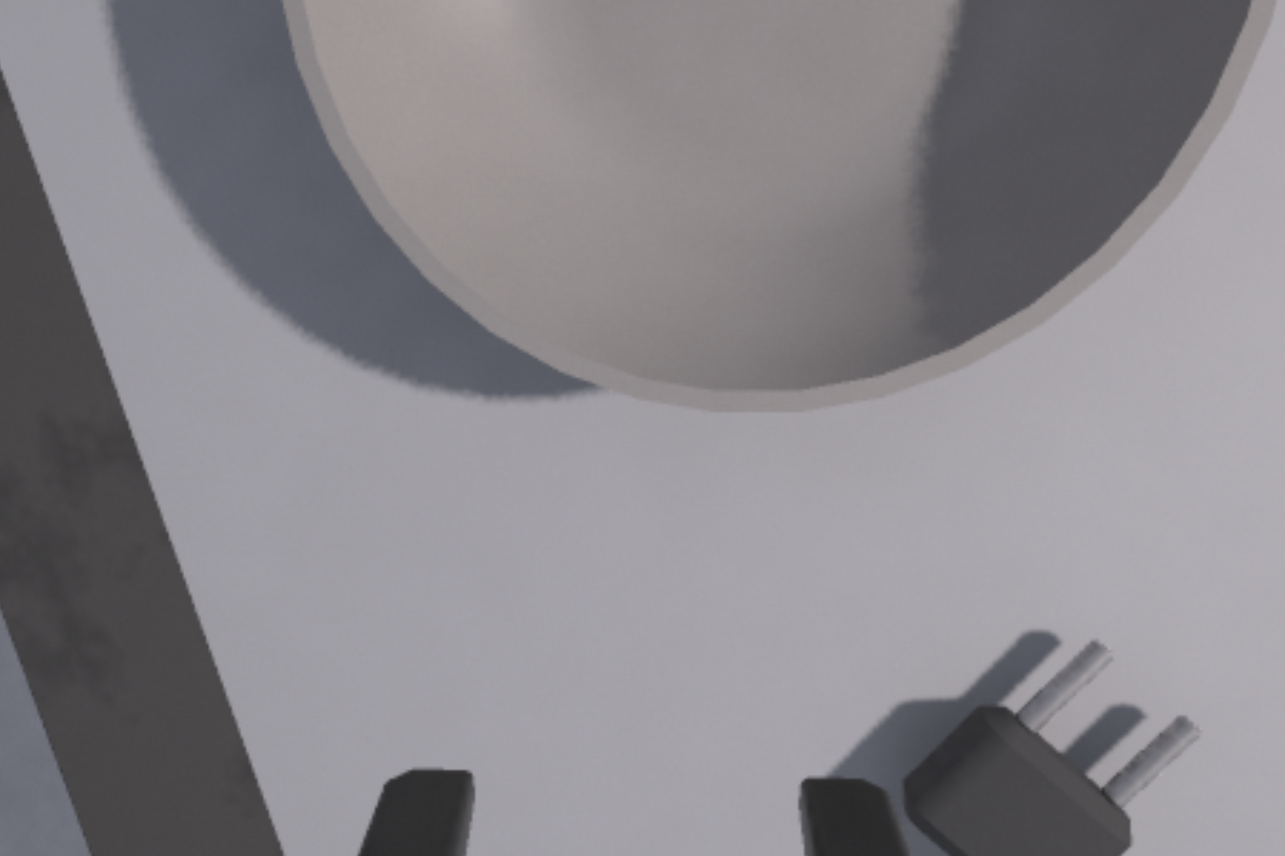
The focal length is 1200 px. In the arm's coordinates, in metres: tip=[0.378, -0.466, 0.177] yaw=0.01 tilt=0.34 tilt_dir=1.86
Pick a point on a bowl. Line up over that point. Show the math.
Bowl: pixel (774, 78)
Spot straight below the gripper: (708, 496)
Offset right in the picture: about 0.009 m
Offset up in the picture: about 0.066 m
Picture right, in the arm's axes = (cos(yaw), sin(yaw)) = (cos(0.01), sin(0.01)) = (1.000, 0.010)
Picture up, in the arm's axes = (-sin(yaw), cos(yaw)) = (-0.010, 1.000)
Move = offset right * picture right + offset up * picture up = 0.009 * (1.000, 0.010) + 0.066 * (-0.010, 1.000) = (0.008, 0.066) m
Goal = tip + move = (0.378, -0.466) + (0.008, 0.066) = (0.386, -0.400) m
Length of the move = sqrt(0.008^2 + 0.066^2) = 0.066 m
Lined up before the move (within 0.02 m)? 0.066 >= 0.02, so no
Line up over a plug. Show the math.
Plug: pixel (1031, 797)
Spot straight below the gripper: (708, 496)
Offset right in the picture: about 0.054 m
Offset up in the picture: about -0.045 m
Picture right, in the arm's axes = (cos(yaw), sin(yaw)) = (cos(0.01), sin(0.01)) = (1.000, 0.010)
Picture up, in the arm's axes = (-sin(yaw), cos(yaw)) = (-0.010, 1.000)
Move = offset right * picture right + offset up * picture up = 0.054 * (1.000, 0.010) + (-0.045) * (-0.010, 1.000) = (0.054, -0.044) m
Goal = tip + move = (0.378, -0.466) + (0.054, -0.044) = (0.432, -0.510) m
Length of the move = sqrt(0.054^2 + (-0.044)^2) = 0.070 m
Lined up before the move (within 0.02 m)? 0.070 >= 0.02, so no
